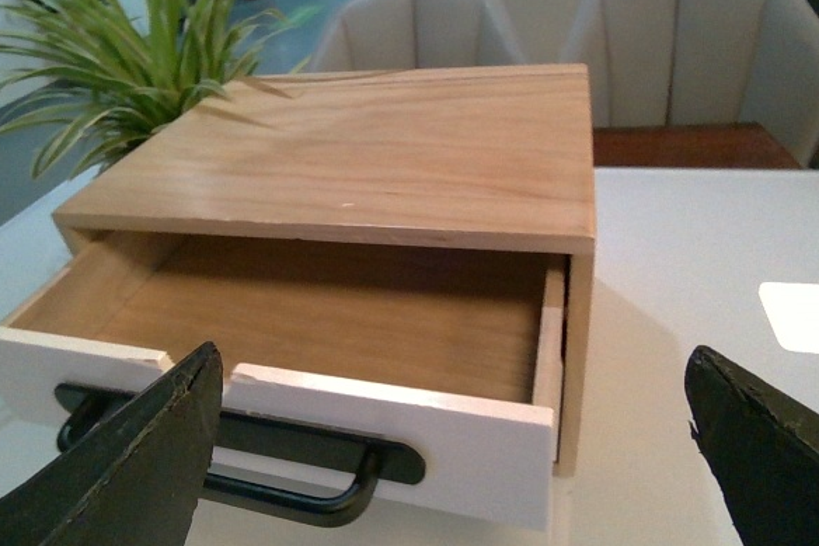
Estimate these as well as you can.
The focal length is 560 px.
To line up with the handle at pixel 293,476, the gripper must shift left.
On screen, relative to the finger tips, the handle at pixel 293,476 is lower.
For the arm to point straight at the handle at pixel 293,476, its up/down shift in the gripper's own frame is 15.7 centimeters down.
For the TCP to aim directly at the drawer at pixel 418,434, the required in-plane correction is 0.2 centimeters to the left and 11.7 centimeters down.
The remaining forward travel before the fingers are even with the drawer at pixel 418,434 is 8.4 centimeters.
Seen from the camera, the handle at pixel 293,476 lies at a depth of 26.0 centimeters.
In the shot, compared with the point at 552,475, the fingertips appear higher.
